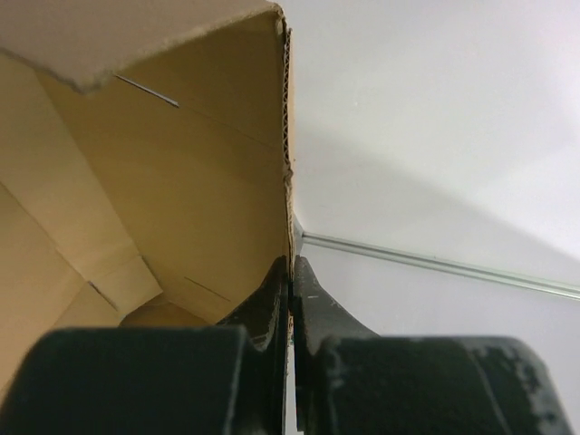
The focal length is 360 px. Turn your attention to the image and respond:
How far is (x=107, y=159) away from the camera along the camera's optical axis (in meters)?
0.281

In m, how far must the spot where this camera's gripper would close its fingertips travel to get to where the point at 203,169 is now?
0.095

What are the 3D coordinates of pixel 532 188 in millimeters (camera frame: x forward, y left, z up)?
(593, -399, 51)

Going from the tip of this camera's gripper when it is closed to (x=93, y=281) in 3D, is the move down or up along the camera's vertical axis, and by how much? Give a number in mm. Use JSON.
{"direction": "down", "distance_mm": 46}

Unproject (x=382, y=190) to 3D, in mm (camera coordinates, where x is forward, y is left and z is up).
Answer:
(744, -183, 58)

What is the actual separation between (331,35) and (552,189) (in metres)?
0.446

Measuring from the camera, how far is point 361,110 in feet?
1.789

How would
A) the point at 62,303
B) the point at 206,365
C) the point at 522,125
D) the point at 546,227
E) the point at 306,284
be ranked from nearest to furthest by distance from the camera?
the point at 206,365, the point at 306,284, the point at 62,303, the point at 522,125, the point at 546,227

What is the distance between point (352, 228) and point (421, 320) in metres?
0.305

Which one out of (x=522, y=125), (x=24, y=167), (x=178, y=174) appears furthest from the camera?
(x=522, y=125)

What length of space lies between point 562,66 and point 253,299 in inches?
18.40

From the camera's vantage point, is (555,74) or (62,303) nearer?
(62,303)

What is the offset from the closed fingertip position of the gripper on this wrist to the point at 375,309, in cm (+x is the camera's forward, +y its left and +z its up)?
(83.3, -22.4, -23.3)

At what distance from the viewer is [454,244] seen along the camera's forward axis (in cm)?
87.5

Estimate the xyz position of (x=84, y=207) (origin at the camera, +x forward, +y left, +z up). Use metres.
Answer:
(0.322, 0.193, 0.010)

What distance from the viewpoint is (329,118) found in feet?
1.916

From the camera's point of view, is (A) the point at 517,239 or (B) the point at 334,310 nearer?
(B) the point at 334,310

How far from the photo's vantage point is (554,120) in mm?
458

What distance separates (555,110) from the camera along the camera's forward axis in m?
0.443

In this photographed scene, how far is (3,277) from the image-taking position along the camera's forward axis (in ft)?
0.917

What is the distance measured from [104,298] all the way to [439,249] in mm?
800

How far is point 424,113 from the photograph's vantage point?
51.4cm

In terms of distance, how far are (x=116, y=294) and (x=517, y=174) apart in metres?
0.610

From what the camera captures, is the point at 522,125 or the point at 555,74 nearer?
the point at 555,74

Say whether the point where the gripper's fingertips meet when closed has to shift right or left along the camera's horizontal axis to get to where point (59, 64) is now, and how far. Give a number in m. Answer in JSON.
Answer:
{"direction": "left", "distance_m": 0.055}

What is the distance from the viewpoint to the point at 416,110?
1.683 ft

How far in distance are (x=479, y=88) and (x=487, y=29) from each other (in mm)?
84
